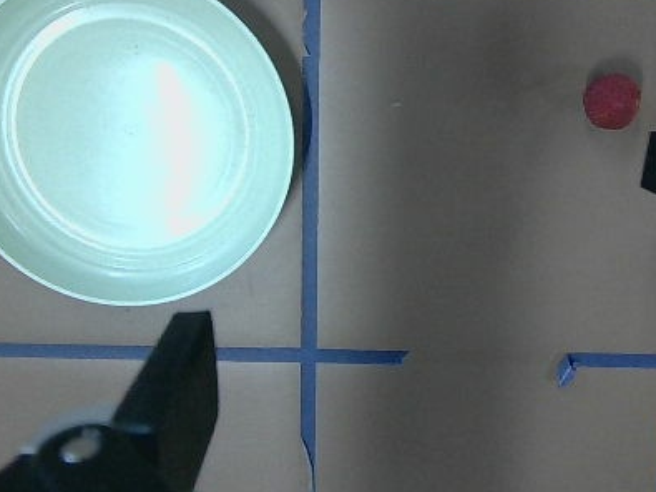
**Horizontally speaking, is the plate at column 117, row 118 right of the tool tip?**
No

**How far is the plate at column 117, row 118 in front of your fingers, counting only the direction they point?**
29 cm

